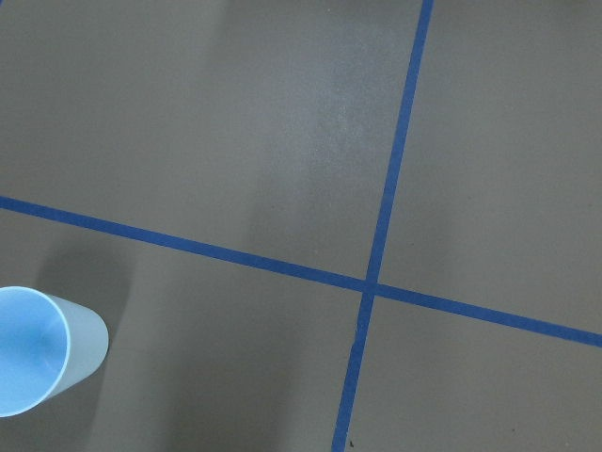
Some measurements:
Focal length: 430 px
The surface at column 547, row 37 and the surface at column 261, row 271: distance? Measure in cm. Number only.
34.2
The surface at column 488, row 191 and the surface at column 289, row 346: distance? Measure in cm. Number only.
21.3
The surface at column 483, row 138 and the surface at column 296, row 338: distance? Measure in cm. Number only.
23.7
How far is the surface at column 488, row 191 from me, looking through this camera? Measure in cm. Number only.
37.3
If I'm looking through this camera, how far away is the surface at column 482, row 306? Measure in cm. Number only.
35.4
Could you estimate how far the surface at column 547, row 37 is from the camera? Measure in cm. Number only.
40.4
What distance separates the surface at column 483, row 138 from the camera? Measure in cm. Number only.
38.3
